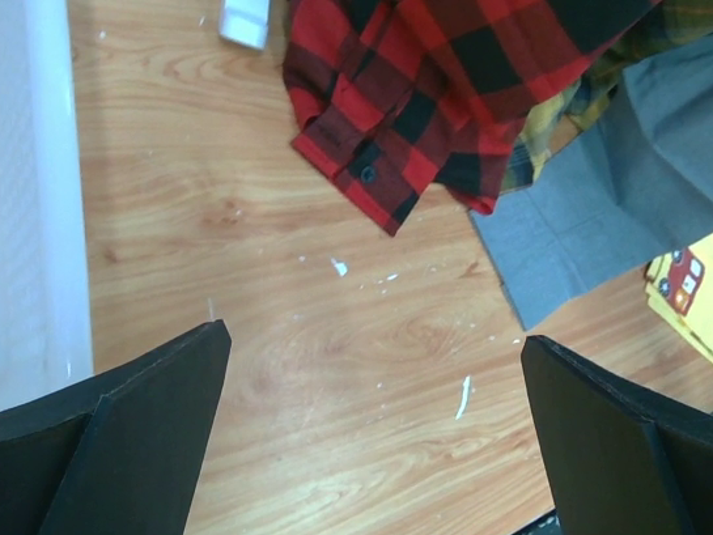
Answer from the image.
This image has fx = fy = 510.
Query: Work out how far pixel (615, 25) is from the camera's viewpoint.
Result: Approximately 0.234 m.
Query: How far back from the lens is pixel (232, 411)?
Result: 0.309 m.
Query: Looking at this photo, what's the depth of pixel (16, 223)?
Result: The depth is 0.237 m.
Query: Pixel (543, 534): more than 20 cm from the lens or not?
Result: yes
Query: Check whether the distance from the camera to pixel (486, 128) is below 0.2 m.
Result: no
